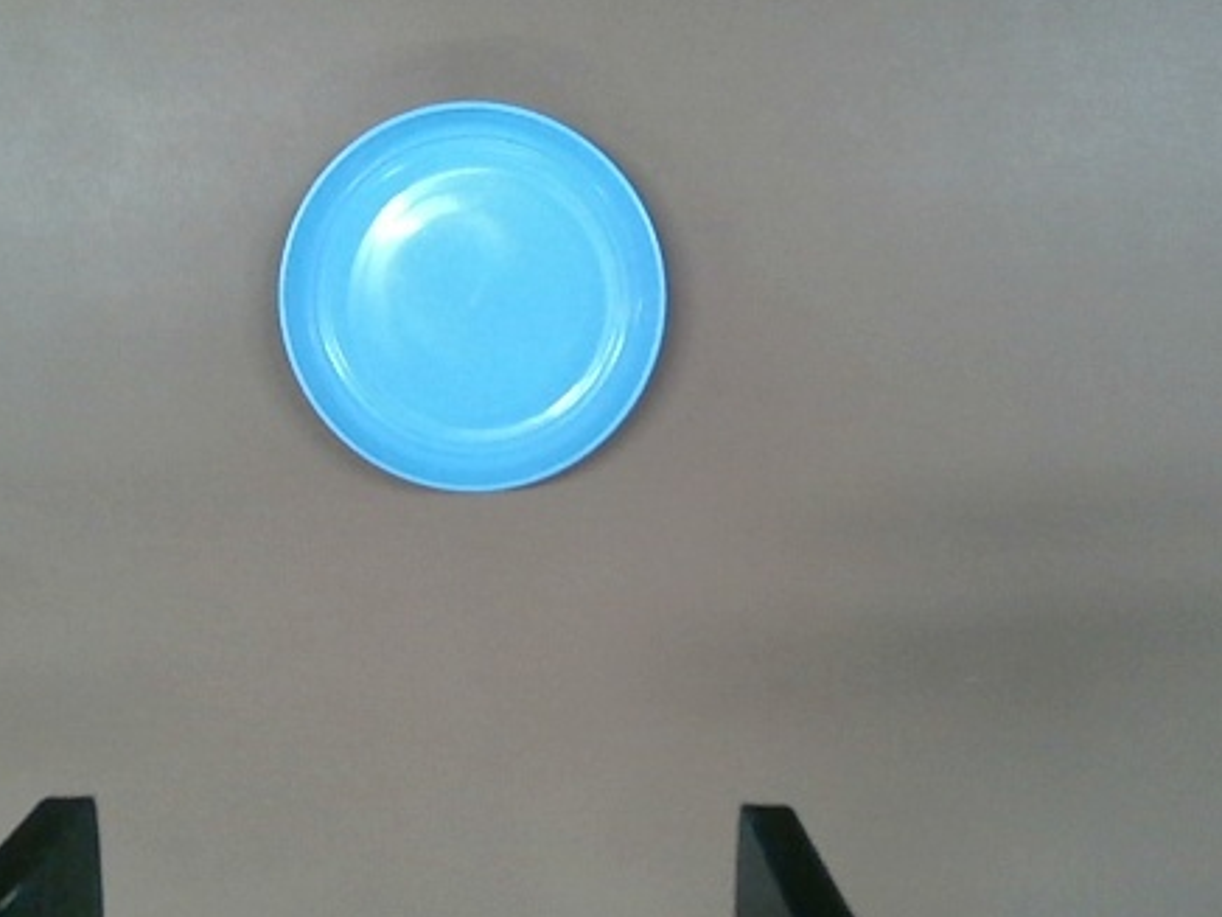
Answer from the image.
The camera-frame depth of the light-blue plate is 22 inches.
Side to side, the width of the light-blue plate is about 8 inches.
